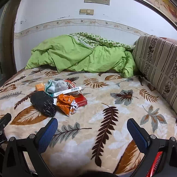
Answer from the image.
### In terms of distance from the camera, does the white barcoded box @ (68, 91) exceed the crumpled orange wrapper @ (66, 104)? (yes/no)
Yes.

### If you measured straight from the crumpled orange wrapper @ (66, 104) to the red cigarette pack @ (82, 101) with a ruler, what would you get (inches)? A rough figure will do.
3

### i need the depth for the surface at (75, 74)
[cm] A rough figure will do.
61

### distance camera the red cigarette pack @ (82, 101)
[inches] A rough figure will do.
13

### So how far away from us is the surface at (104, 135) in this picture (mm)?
207

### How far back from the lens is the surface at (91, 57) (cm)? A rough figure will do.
68

